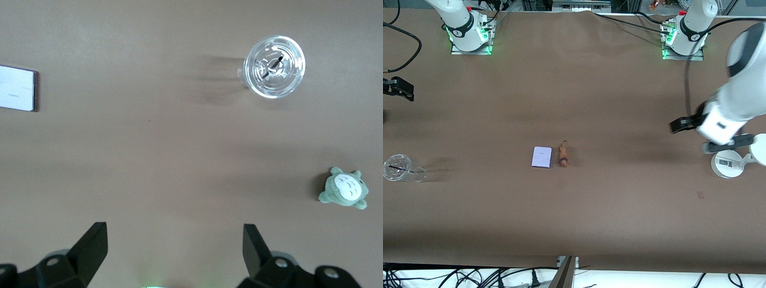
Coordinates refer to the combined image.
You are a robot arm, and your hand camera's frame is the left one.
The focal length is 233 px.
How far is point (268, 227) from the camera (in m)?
0.609
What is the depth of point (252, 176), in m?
0.571
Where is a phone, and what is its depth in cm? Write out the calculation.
Pixel: (17, 88)
Edges: (18, 109), (18, 67)
Size in pixels = 109 − 67 = 42 px
True size ≈ 8.6 cm
Distance from the camera = focal length × true size / size in pixels = 233 × 8.6 / 42 = 47.7 cm
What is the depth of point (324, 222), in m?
0.612
